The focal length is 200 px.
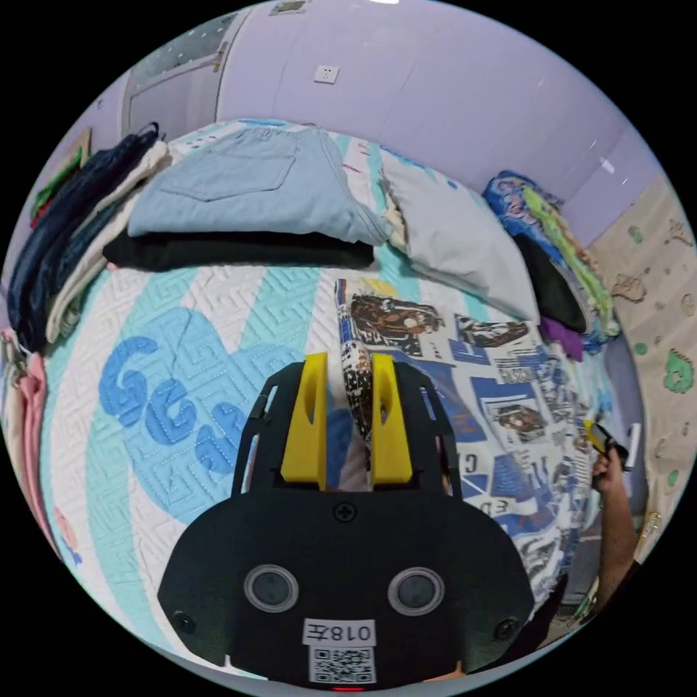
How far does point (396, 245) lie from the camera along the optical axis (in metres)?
0.260

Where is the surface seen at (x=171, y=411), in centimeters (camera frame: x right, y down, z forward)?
(-14.8, 4.6, 12.8)

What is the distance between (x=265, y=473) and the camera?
62 mm

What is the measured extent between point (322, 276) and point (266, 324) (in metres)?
0.088

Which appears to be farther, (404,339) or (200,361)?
(404,339)

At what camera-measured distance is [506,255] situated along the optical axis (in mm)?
271

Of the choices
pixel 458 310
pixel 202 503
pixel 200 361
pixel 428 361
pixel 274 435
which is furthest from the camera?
pixel 458 310

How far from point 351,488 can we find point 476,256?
0.335m

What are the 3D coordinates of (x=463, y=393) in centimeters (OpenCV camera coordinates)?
(13.1, 4.4, 21.3)

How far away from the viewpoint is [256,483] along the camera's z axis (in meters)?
0.058

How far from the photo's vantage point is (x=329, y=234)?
0.186 metres

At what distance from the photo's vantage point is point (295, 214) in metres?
0.163

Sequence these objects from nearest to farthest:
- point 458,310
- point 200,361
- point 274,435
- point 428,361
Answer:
point 274,435 < point 200,361 < point 428,361 < point 458,310

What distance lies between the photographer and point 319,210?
167mm

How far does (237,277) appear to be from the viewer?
19.0cm

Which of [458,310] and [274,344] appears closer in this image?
[274,344]

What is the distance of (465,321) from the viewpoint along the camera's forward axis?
0.272 metres

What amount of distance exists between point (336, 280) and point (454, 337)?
16.8cm

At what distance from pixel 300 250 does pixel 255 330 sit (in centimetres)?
10.1

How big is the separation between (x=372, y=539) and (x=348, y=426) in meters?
0.132

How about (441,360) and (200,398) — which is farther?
(441,360)

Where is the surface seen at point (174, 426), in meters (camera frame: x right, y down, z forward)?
(-0.143, 0.058, 0.124)

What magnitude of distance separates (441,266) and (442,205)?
13.8cm
